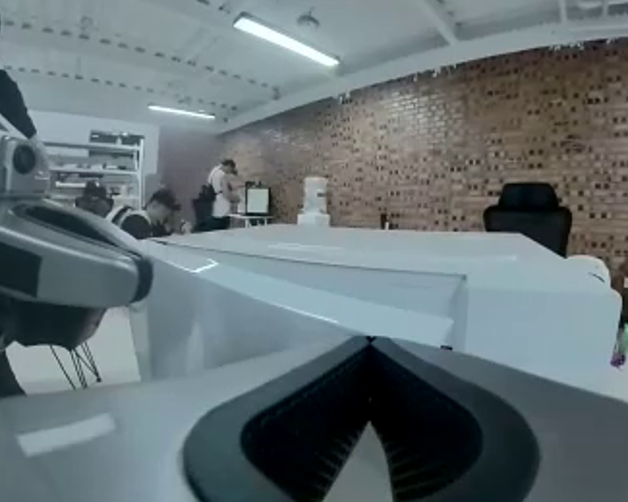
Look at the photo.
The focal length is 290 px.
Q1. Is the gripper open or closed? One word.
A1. Closed

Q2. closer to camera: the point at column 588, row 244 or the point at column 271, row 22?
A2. the point at column 588, row 244

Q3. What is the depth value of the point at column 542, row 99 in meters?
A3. 1.77 m

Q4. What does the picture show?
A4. A gripper's view across a white surface in a bright room with a brick wall, a black office chair and a few people in the background.

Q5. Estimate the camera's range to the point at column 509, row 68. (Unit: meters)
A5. 1.92 m

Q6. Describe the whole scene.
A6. Dark gripper fingers meet at a point in the foreground, in front of a large white surface, with part of a grey and black robotic device at the left. Behind it are a patterned brick wall, a black office chair and what looks like a white water dispenser. A few people are at the left near white shelves, under a white ceiling with long lights.

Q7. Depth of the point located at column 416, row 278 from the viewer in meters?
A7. 0.19 m

